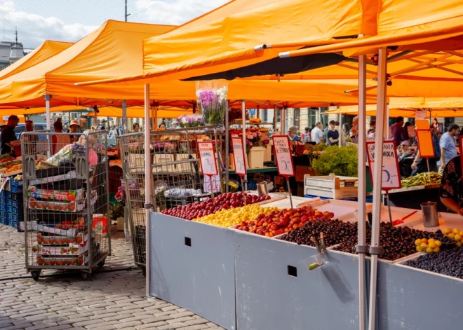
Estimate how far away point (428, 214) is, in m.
4.387
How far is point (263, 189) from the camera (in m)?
6.348
